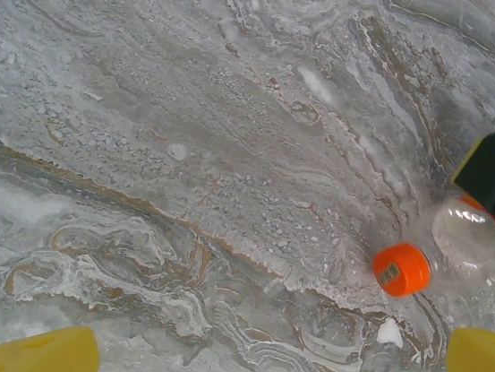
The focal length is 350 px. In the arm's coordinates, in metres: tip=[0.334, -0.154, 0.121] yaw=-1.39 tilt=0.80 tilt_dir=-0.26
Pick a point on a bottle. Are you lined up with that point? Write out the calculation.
Bottle: pixel (456, 244)
Where the gripper would land if lowered straight down: (192, 328)
Error right in the image ≈ 0.166 m
Error up in the image ≈ 0.051 m
Image right, in the arm's axes = (cos(yaw), sin(yaw)) = (cos(-1.39), sin(-1.39)) = (0.180, -0.984)
Image up, in the arm's axes = (-sin(yaw), cos(yaw)) = (0.984, 0.180)
Move = error right * image right + error up * image up = 0.166 * (0.180, -0.984) + 0.051 * (0.984, 0.180) = (0.080, -0.154) m
Goal = tip + move = (0.334, -0.154) + (0.080, -0.154) = (0.414, -0.308) m
Distance to move = sqrt(0.080^2 + (-0.154)^2) = 0.174 m
Lined up (within 0.02 m)? 0.174 >= 0.02, so no
